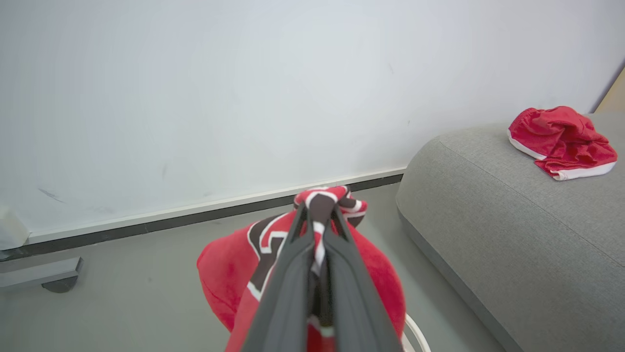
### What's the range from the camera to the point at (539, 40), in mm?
It's about 781 mm away.

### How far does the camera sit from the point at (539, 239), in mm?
That's 372 mm.

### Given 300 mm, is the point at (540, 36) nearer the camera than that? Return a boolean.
false

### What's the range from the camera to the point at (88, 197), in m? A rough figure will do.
Around 0.58 m.

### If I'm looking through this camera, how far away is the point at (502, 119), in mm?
Roughly 976 mm.

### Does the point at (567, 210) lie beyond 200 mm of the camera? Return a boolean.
true

